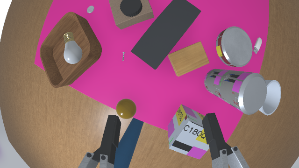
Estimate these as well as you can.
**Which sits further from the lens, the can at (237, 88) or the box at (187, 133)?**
the box

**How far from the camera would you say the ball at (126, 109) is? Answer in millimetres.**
223 mm

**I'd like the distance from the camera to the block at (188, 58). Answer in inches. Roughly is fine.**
8 in

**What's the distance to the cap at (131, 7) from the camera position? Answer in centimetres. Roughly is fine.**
19 cm

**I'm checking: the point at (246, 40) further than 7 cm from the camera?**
yes

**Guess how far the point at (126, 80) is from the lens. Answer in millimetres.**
256 mm

